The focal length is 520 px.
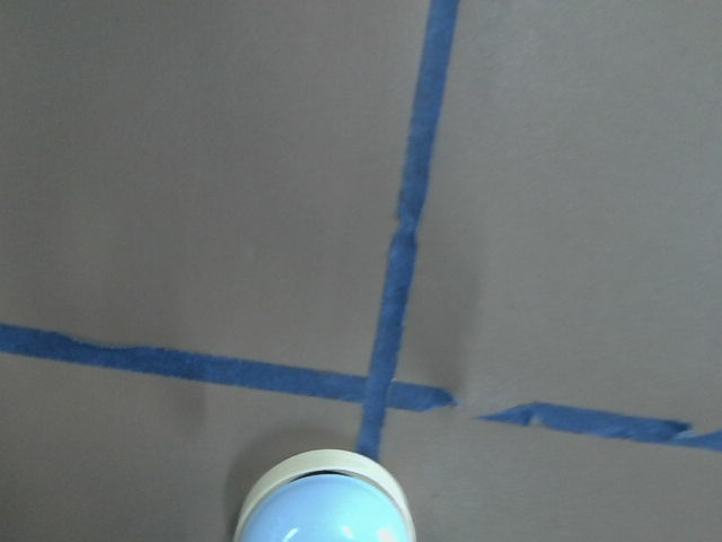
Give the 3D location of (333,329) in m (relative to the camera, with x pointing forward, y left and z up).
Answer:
(0.189, 0.010, -0.020)

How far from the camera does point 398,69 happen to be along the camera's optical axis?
0.597ft

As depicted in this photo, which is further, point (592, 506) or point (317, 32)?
point (592, 506)

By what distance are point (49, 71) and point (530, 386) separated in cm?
20.1

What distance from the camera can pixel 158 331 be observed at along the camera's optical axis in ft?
0.602

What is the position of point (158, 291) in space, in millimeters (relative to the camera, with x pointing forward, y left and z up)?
(182, 70, -6)

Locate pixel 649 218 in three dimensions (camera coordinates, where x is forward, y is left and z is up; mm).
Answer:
(195, -107, 21)

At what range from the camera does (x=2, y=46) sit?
17.1 cm

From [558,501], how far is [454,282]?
0.095 metres

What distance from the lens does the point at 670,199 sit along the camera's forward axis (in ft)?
0.639

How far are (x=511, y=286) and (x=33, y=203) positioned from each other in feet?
0.553

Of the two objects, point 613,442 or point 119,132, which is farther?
point 613,442

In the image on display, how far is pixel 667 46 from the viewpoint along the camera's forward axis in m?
0.189

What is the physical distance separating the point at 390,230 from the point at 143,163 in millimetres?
88

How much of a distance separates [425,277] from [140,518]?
13.5 centimetres

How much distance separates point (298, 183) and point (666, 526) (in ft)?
0.641

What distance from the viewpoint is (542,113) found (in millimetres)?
188

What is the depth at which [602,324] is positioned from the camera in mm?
197

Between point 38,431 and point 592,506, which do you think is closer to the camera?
point 38,431

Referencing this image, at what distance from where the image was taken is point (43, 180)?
17.6 cm

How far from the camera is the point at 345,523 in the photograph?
0.161 m
